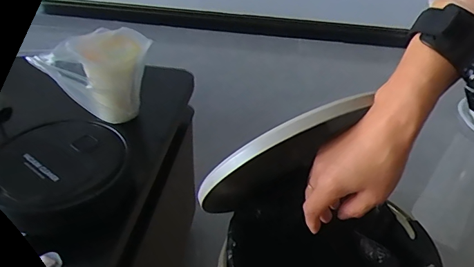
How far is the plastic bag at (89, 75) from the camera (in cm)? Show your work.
Endpoints: (25, 58), (145, 58)
True size ~ 17.1 cm
Apparent size = 145 - 25 = 120 px
Focal length ~ 400 px
Depth = focal length * true size / apparent size = 400 * 17.1 / 120 = 57.0 cm
